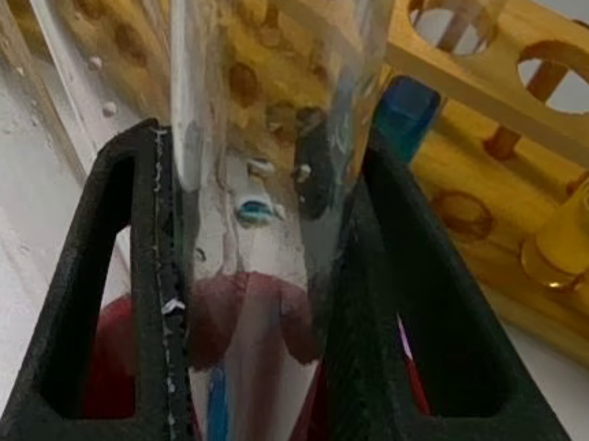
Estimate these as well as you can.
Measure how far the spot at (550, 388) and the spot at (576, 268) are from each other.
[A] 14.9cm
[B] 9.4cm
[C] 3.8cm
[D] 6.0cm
C
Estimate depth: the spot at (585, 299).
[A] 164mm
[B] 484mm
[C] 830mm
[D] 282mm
D
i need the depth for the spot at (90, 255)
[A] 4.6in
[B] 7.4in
A
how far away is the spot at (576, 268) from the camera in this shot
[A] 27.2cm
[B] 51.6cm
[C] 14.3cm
A
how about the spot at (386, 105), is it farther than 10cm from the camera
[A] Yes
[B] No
A
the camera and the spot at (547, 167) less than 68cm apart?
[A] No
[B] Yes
B
